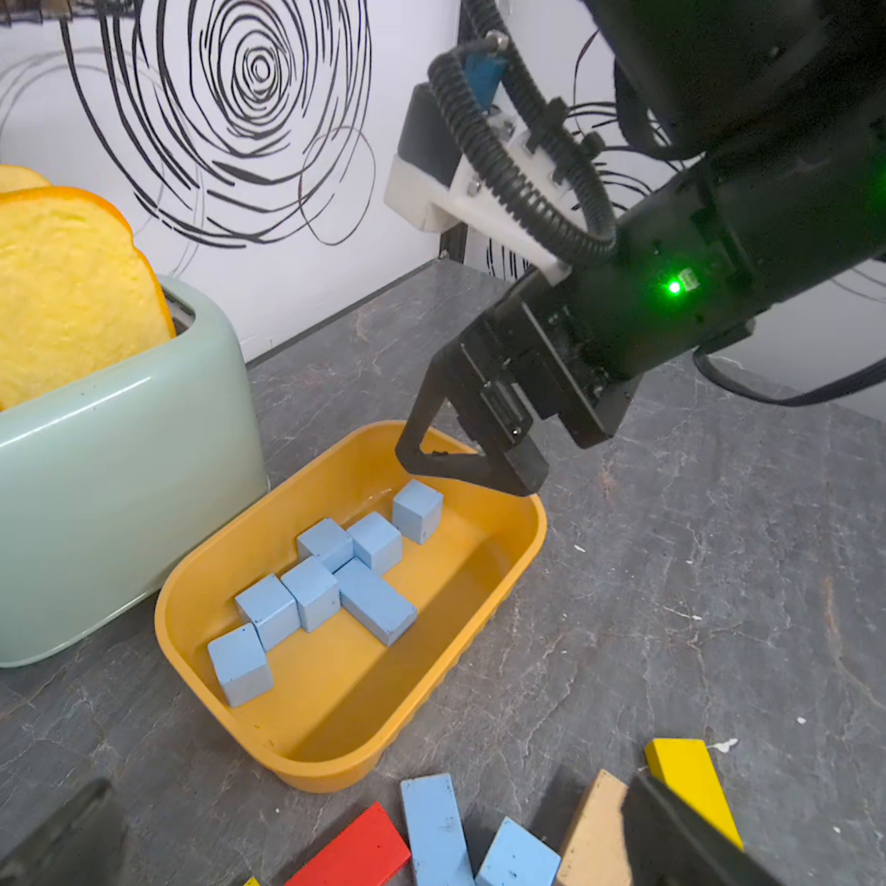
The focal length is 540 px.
Sideways, where's the yellow tray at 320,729 compared to the fingertips, in mm? A rough figure will do. Write numbers in words. Thirty-one millimetres left.
Tell me if the blue cube at 517,872 is further right than the fingers. (Y/N) Y.
How much farther forward along the approach axis is the blue cube at 517,872 than the fingertips, in mm? A rough figure will do. Write numbers in words. Eighty-eight millimetres.
How far forward is the yellow tray, measured from the fingertips along where the gripper points, in mm? A rough figure will do. Write numbers in words. One hundred sixty-seven millimetres.
Estimate the vertical offset, in the tool frame, from the end-effector axis to the blue cube at 517,872. Use mm. A rough figure will do. Write numbers in words. One hundred eighty-three millimetres down.
